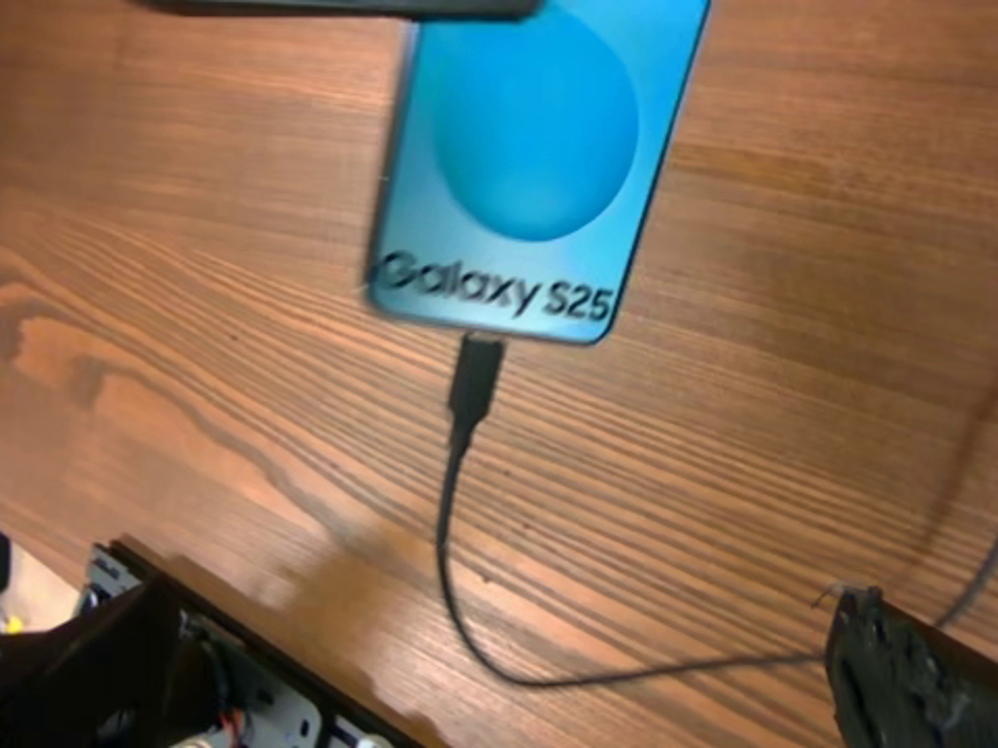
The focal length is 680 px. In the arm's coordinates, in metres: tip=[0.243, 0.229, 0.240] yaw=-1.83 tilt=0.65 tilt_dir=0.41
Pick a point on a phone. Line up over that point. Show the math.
Phone: pixel (533, 146)
Spot straight below the gripper: (729, 477)
Error right in the picture ~ -0.020 m
Error up in the picture ~ 0.093 m
Picture right, in the arm's axes = (cos(yaw), sin(yaw)) = (cos(-1.83), sin(-1.83)) = (-0.256, -0.967)
Picture up, in the arm's axes = (-sin(yaw), cos(yaw)) = (0.967, -0.256)
Move = error right * picture right + error up * picture up = -0.020 * (-0.256, -0.967) + 0.093 * (0.967, -0.256) = (0.095, -0.004) m
New position = tip + move = (0.243, 0.229) + (0.095, -0.004) = (0.338, 0.225) m
Distance to move = sqrt(0.095**2 + (-0.004)**2) = 0.095 m
Lined up to begin with (within 0.02 m)? 0.095 >= 0.02, so no
